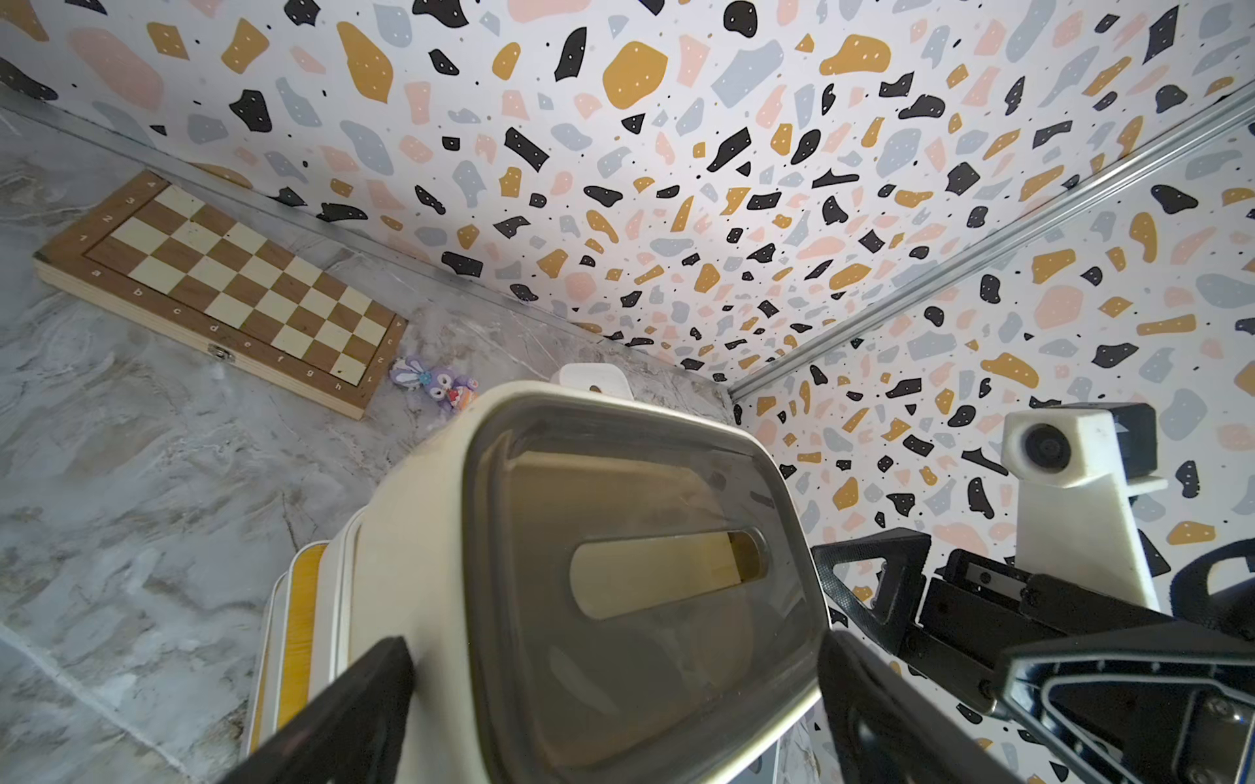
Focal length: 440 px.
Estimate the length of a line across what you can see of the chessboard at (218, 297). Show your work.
Real size ≈ 12.4 cm
Edge pixels: (196, 347), (250, 228)
Apparent size = sqrt((250 - 196)^2 + (347 - 228)^2) = 131 px
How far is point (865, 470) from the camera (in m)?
0.82
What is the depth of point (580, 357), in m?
0.72
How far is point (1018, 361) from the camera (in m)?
0.68
